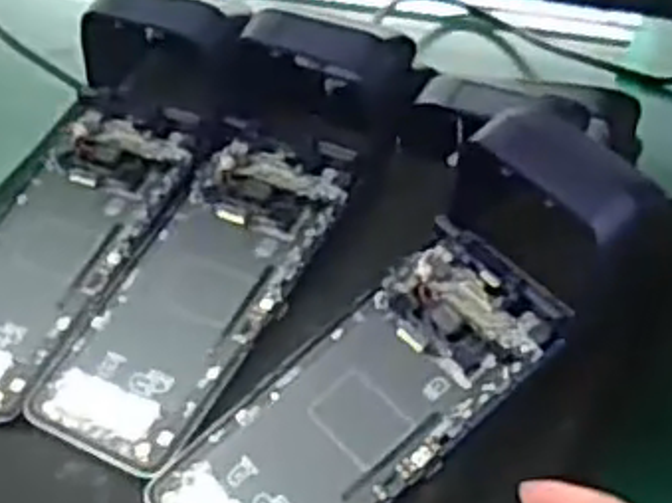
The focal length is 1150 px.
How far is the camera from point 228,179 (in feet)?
1.79

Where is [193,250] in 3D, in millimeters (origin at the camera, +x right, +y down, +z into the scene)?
(-63, 0, 529)

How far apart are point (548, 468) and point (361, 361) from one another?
86 mm

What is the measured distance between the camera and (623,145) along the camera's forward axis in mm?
567

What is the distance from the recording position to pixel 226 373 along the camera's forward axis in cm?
48.5

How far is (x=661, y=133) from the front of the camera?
0.71m

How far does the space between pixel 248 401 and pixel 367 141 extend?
5.12 inches

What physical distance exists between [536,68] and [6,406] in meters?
0.49

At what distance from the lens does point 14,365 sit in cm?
52.4

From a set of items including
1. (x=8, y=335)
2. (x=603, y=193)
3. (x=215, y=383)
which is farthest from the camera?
(x=8, y=335)

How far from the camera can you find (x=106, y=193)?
0.57m

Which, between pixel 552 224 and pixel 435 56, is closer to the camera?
pixel 552 224

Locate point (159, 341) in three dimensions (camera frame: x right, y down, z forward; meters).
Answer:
(-0.075, 0.039, 0.505)

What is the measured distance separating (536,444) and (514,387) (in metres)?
0.03

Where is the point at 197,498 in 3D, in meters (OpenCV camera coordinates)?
(-0.053, 0.096, 0.452)

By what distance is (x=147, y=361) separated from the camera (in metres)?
0.50

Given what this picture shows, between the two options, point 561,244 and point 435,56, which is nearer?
point 561,244

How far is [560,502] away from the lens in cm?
41.3

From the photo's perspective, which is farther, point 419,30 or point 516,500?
point 419,30

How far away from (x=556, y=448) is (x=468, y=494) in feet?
0.15

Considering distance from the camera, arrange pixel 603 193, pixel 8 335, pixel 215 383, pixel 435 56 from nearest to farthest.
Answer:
pixel 603 193, pixel 215 383, pixel 8 335, pixel 435 56

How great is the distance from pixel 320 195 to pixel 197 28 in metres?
0.10

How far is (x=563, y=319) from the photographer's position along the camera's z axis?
44.0 cm
